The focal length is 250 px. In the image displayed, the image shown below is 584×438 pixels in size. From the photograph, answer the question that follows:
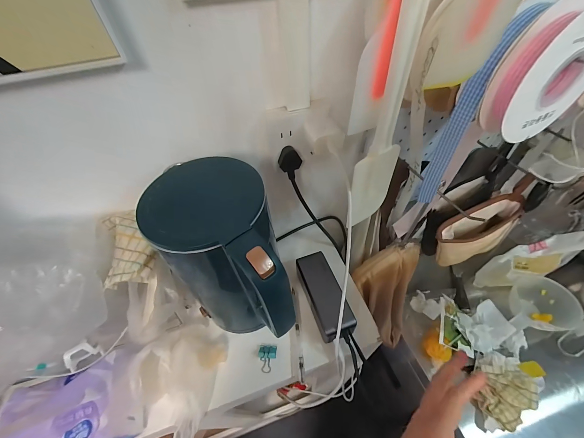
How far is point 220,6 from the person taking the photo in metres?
0.24

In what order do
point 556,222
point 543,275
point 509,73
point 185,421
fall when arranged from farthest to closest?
point 556,222
point 543,275
point 185,421
point 509,73

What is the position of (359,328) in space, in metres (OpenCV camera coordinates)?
(0.110, 0.178, 0.403)

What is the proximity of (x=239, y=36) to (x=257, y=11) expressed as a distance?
0.03 meters

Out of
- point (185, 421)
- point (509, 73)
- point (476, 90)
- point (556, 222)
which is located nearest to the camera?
point (509, 73)

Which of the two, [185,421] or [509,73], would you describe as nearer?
[509,73]

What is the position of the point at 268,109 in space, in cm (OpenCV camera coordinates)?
(-3.2, -14.7, 33.1)

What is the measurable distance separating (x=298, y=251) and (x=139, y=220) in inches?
12.11

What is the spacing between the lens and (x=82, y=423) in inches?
11.51

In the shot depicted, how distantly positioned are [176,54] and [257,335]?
1.282ft

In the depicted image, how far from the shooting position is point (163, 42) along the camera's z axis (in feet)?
0.81

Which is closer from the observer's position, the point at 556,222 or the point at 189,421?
the point at 189,421

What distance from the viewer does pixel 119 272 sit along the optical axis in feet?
1.06

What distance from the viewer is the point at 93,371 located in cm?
32.7

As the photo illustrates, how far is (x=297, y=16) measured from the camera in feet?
0.83

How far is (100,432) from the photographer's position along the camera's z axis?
28.5cm

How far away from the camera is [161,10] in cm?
22.6

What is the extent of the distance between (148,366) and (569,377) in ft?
2.75

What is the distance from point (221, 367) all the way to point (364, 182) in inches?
13.32

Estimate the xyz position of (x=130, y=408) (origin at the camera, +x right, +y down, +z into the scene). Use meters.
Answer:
(-0.211, 0.247, 0.323)

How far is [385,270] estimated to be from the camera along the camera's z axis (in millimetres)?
483

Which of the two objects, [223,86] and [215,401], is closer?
[223,86]

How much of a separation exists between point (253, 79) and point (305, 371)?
1.313 ft
